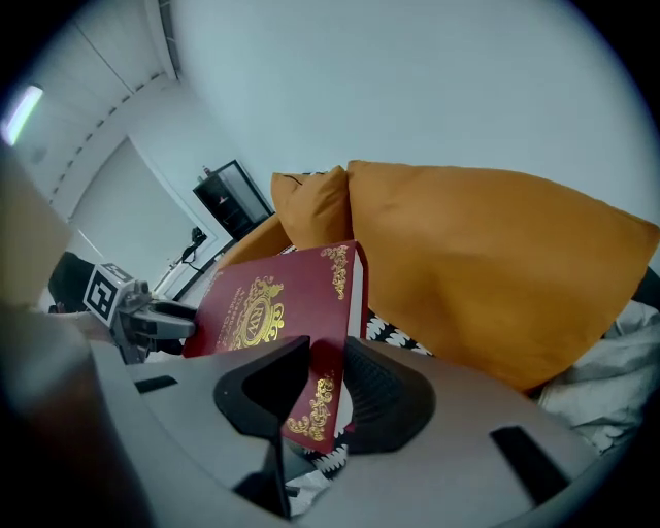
Q: Say the depth of point [236, 221]. [cm]
A: 190.5 centimeters
Q: Work out how far the book at [269, 310] is from the camera's viewpoint. [cm]
A: 13.1 centimeters
Q: Camera-to-point [218, 286] range? [cm]
A: 18.3 centimeters
Q: From the camera's point of view, is point [427, 314] or point [369, 359] farther away?
A: Point [427, 314]
